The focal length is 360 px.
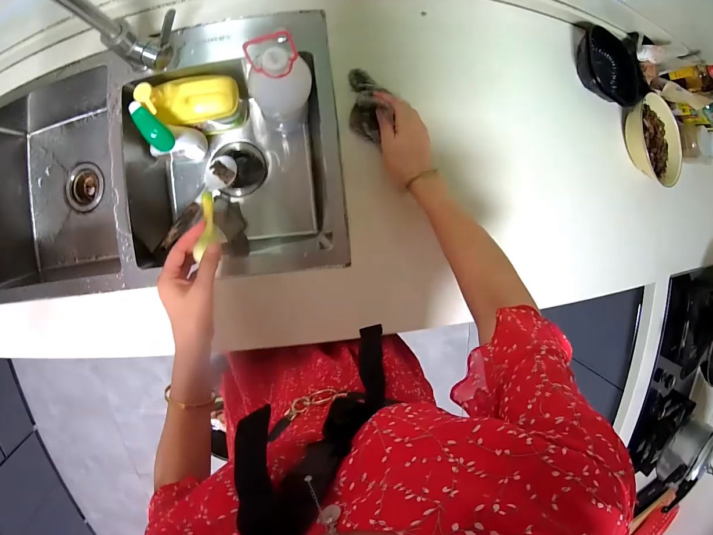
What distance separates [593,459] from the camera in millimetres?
150

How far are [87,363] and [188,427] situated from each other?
126.6cm

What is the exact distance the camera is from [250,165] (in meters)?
0.647

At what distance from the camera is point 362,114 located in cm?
47.3

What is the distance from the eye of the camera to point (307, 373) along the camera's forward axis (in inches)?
20.45

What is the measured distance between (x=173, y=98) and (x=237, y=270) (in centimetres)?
35.6

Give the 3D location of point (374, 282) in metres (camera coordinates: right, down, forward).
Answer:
(0.028, 0.023, 0.545)

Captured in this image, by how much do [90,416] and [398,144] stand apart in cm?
168.2

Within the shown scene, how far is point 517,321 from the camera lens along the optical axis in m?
0.298

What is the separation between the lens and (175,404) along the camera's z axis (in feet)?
1.089

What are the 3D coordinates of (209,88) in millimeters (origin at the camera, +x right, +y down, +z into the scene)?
(-203, -262, 437)

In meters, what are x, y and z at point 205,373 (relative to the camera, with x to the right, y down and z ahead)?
(-0.162, 0.116, 0.351)

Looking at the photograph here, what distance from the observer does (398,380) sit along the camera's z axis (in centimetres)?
49.5

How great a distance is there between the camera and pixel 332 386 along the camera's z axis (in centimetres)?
46.2

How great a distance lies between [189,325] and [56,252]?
0.596m

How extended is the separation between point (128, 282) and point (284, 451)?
39.3 cm

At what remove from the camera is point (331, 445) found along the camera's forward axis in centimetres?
24.1
